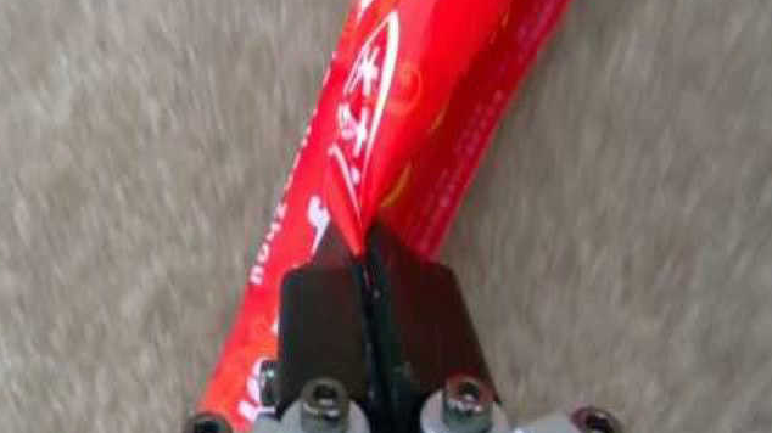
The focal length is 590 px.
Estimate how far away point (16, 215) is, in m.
0.18
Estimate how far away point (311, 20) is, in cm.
17.3
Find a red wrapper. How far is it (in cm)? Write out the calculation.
Location: (459, 4)
Edge pixels: (327, 73), (485, 145)
Apparent span = sqrt((485 - 327)**2 + (145 - 73)**2) = 174 px
Actual span ~ 4.2 cm
Distance from the camera = focal length * actual span / apparent span = 590 * 4.2 / 174 = 14.2 cm
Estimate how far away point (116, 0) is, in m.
0.19
